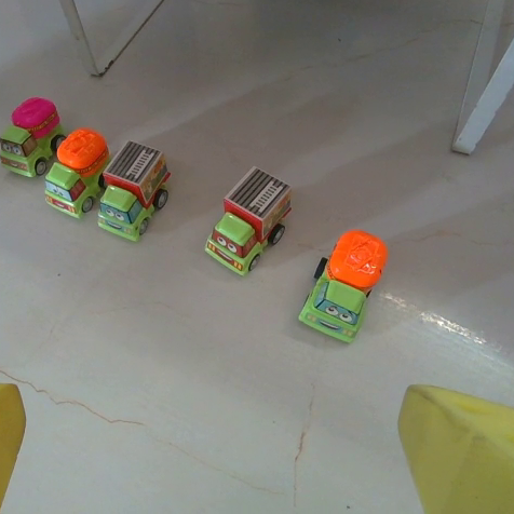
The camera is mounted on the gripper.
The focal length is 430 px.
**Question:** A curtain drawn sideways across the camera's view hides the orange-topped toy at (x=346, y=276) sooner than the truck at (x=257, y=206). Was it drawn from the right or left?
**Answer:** right

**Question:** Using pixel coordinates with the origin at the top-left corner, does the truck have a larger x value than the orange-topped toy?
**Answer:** no

